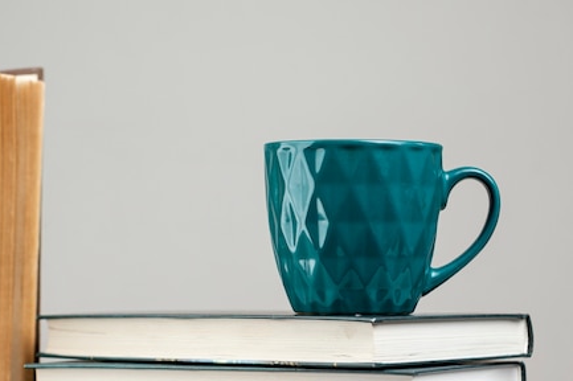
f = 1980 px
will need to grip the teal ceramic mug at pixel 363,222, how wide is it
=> around 110 millimetres
